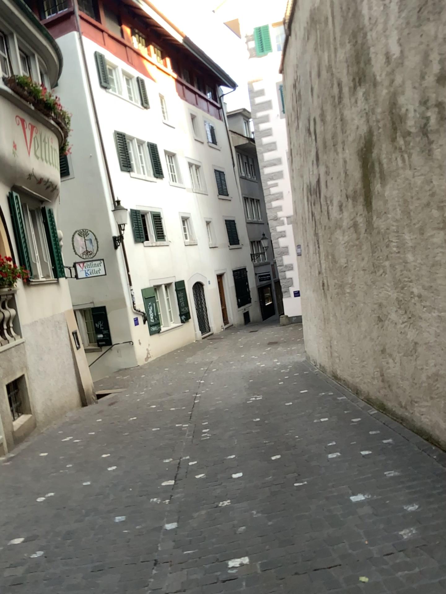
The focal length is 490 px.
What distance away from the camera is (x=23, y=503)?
4352 millimetres

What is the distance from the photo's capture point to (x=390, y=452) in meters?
4.11

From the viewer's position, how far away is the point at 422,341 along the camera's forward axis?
4.09 metres

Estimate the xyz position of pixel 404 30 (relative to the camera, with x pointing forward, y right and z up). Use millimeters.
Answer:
(3631, 1344, 1922)

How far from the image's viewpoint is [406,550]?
8.37 feet

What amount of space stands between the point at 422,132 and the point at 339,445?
2.78 m

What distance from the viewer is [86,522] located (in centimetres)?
373

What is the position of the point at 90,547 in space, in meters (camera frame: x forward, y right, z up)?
(3.27, -0.87, -1.71)

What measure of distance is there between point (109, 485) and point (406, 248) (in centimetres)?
342

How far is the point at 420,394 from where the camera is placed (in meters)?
4.23

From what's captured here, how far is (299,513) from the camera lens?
3.23 meters

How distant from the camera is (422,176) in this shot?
3.58 meters

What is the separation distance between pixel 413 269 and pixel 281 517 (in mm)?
2236

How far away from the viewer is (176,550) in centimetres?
302

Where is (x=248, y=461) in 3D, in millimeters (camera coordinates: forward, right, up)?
(4566, 247, -1590)
